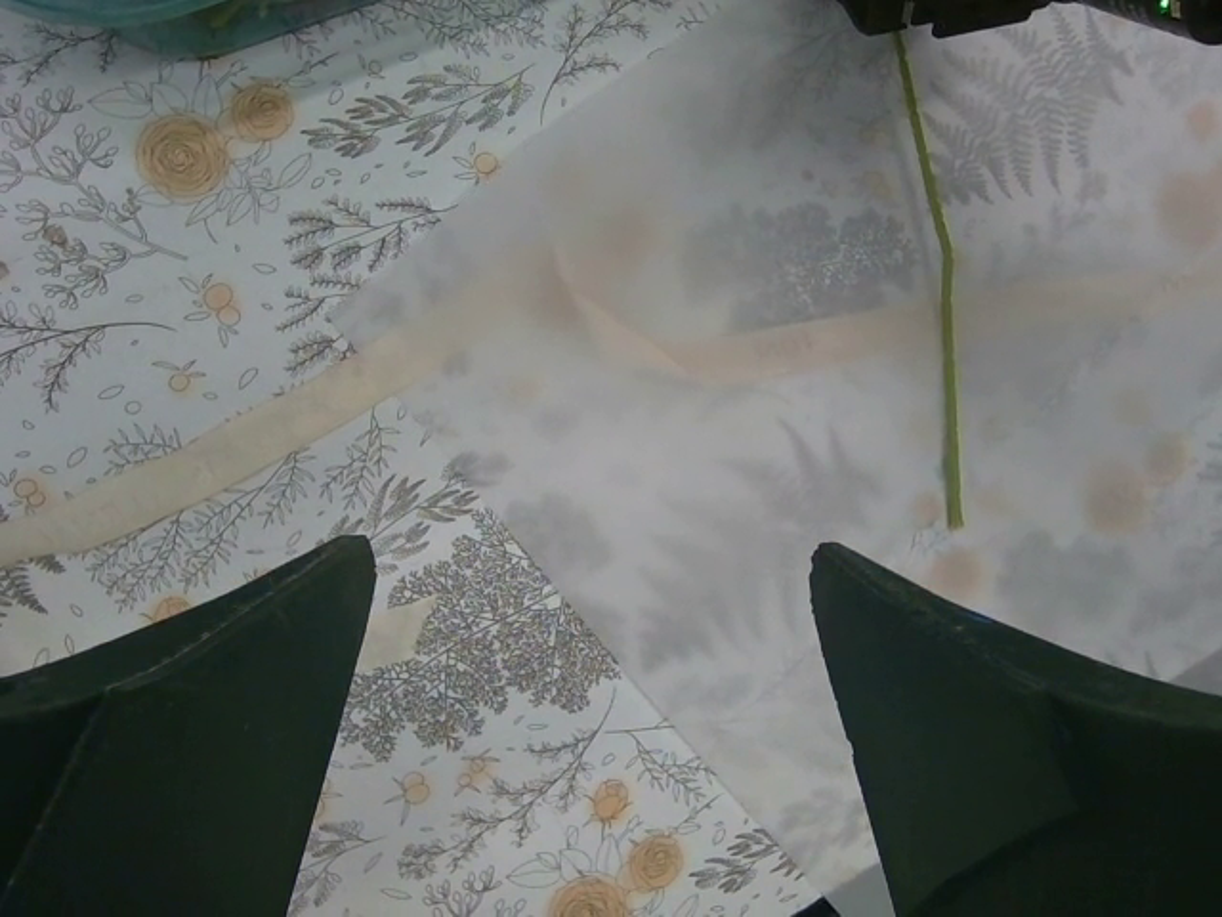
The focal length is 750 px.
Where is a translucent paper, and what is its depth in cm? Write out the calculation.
Position in the image: (680, 316)
Opposite edges: (663, 51), (1177, 670)
Apparent size = √((1177 - 663)² + (670 - 51)²) = 805 px
Physical size ≈ 44.0 cm
Depth = focal length · physical size / apparent size = 750 · 44.0 / 805 = 41.0 cm
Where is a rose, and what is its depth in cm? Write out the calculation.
Position in the image: (180, 151)
Opposite edges: (148, 124), (213, 189)
Apparent size = √((213 - 148)² + (189 - 124)²) = 92 px
Physical size ≈ 4.0 cm
Depth = focal length · physical size / apparent size = 750 · 4.0 / 92 = 32.6 cm
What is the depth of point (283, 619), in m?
0.108
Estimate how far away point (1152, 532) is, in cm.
41.7
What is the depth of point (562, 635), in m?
0.362
